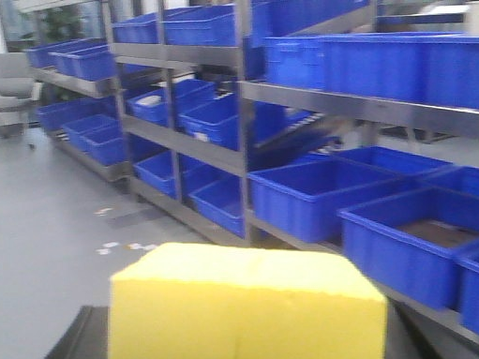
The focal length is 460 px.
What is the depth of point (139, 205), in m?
3.207
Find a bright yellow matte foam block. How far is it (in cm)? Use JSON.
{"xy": [248, 346], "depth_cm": 8.5}
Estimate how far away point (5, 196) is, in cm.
350.0
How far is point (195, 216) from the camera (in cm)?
254.5
